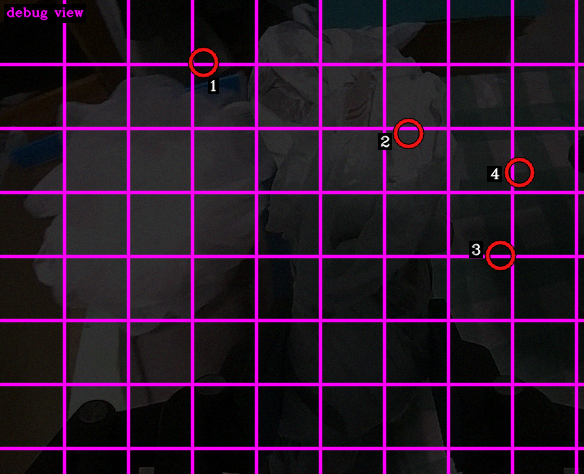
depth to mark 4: 30.9 cm
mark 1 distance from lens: 76.4 cm
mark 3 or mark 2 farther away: mark 3
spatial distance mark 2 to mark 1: 77.6 cm
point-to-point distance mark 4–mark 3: 8.4 cm
